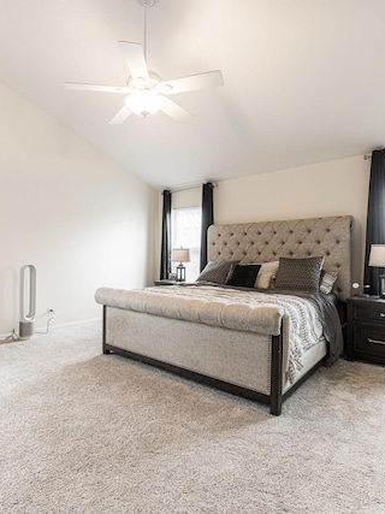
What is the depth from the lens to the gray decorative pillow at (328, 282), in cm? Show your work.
Edges: (328, 271), (328, 294)
True size across the line of sight ≈ 27.7 cm
Apparent size = 294 - 271 = 23 px
Focal length ≈ 330 px
Depth = focal length * true size / apparent size = 330 * 27.7 / 23 = 397.4 cm
